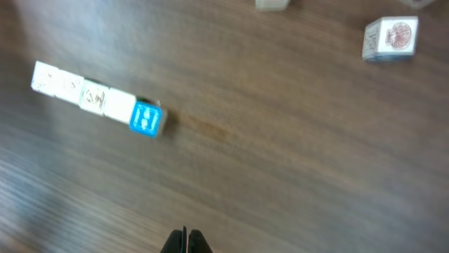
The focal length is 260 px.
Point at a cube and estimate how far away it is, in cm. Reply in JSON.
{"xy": [390, 36], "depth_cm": 23.4}
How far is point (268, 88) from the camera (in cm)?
28.2
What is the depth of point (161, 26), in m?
0.29
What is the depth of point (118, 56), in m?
0.30
